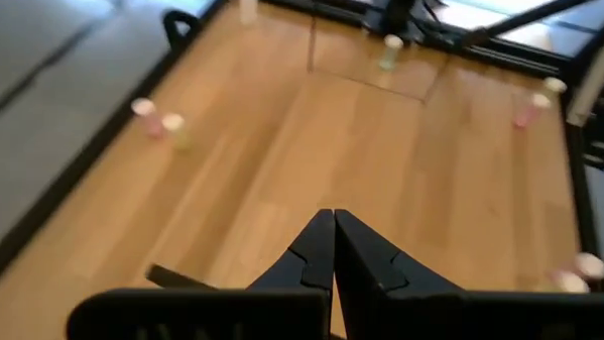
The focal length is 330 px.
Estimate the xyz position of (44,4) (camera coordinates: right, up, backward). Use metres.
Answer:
(-1.540, 0.990, -1.938)

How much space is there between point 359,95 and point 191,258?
355 mm

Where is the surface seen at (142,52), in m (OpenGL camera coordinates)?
(-0.881, 0.646, -1.794)

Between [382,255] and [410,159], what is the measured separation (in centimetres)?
43.1

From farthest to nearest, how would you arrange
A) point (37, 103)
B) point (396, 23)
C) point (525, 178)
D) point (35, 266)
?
point (37, 103)
point (396, 23)
point (525, 178)
point (35, 266)

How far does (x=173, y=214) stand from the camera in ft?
1.49

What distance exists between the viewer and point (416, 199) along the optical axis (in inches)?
19.40

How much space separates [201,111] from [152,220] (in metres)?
0.20

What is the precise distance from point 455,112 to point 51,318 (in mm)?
670

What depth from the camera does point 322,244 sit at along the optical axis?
0.251ft

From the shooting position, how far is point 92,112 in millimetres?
1557

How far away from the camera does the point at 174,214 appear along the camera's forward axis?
0.45 meters

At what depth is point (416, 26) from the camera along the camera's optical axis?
67.3 cm

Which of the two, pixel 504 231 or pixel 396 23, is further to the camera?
pixel 396 23

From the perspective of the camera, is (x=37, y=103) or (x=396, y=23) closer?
(x=396, y=23)

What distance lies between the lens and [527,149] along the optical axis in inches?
22.12

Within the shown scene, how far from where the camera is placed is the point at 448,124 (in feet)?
1.89

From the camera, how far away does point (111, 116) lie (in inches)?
20.09

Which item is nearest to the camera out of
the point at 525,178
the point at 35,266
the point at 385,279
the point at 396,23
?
the point at 385,279

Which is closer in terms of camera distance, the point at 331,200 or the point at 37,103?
the point at 331,200

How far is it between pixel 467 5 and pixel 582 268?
646mm

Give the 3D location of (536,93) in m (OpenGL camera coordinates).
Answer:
(0.468, 0.153, -0.641)

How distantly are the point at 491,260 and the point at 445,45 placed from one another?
0.44 m
